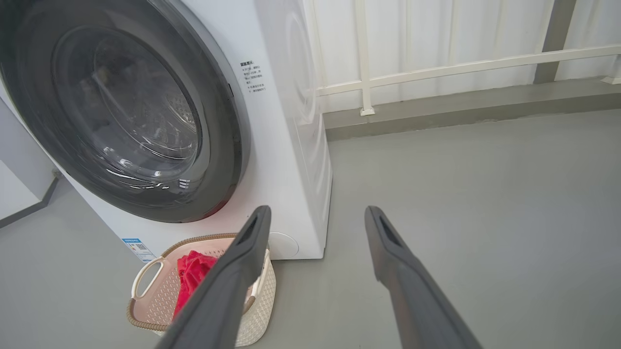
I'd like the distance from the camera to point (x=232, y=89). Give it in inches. 14.7 inches
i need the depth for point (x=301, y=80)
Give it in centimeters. 56.0 centimeters
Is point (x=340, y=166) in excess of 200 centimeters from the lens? No
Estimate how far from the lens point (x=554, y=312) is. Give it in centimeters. 41.0 centimeters
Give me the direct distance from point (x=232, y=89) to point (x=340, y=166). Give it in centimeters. 72.2 centimeters
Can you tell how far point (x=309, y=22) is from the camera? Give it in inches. 43.2 inches
